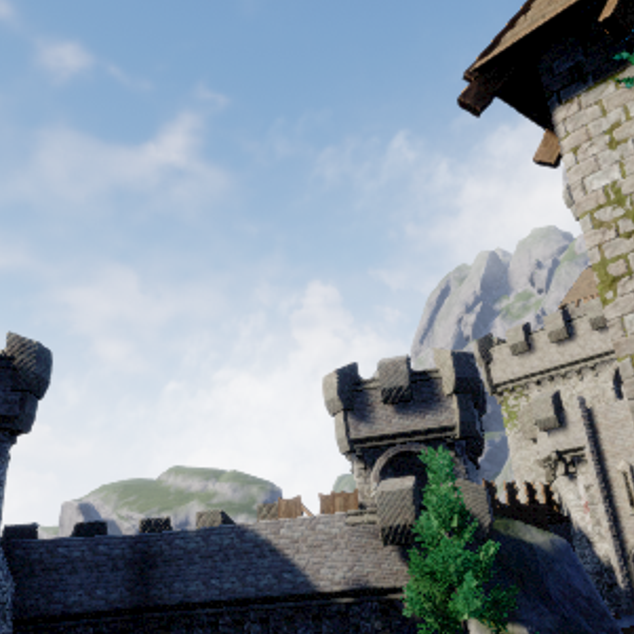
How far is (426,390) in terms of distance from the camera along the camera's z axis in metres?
30.0

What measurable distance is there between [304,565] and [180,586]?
4996mm

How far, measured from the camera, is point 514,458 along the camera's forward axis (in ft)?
153

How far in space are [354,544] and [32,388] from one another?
12905 millimetres

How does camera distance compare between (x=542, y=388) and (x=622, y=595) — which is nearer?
(x=622, y=595)

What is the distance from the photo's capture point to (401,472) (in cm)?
3379

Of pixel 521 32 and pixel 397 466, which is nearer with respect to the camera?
pixel 521 32

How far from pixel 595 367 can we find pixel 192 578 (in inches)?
1141

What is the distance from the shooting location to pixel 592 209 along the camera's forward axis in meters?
6.63

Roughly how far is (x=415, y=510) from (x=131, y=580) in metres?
11.3

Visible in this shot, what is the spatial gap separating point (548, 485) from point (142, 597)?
25631mm

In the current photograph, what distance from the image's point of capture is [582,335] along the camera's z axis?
145ft

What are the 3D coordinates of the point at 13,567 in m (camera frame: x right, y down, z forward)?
(-10.86, 8.85, 25.10)

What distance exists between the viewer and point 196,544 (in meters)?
26.7

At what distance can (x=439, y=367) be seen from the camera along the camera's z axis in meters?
30.2

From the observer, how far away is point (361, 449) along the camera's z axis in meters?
30.3

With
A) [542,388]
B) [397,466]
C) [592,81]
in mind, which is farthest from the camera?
[542,388]

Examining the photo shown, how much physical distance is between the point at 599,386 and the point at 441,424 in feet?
61.1

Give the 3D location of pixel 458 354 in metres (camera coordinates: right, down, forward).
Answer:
(6.20, 1.52, 29.70)

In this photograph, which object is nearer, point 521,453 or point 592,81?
point 592,81

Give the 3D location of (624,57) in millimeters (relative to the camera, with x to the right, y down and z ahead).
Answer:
(3088, -2617, 6538)

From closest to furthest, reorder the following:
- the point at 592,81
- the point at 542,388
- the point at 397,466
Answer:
the point at 592,81, the point at 397,466, the point at 542,388

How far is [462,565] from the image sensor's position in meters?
18.9
